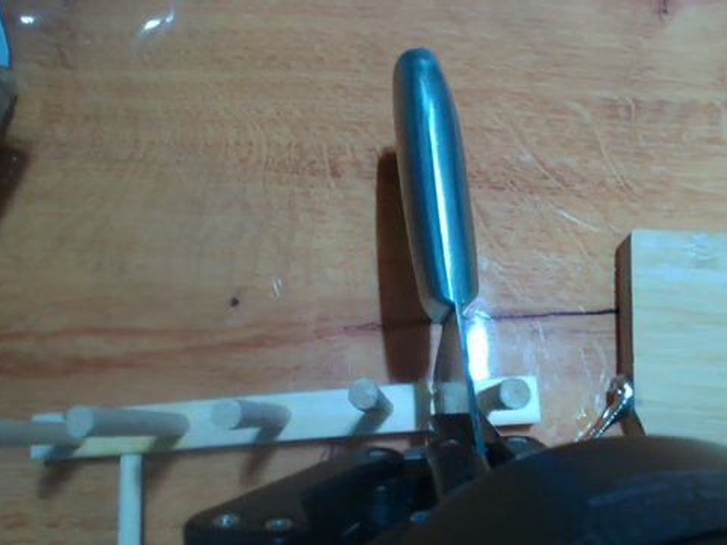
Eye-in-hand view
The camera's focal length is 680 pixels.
Answer this for the image: pixel (708, 167) closer to the camera than the rounded metal handle at (432, 180)? Answer: No.
Tell me the distance from the viewpoint to pixel (333, 230). Report lengths in meters. Answer: Around 0.324 meters.
What distance is pixel (259, 365) from the camera at (meters)? Answer: Around 0.307 meters.
I need the actual distance from the rounded metal handle at (432, 180) to pixel (333, 230), not the on-screen one. Report lengths in meters. Answer: Around 0.098 meters.
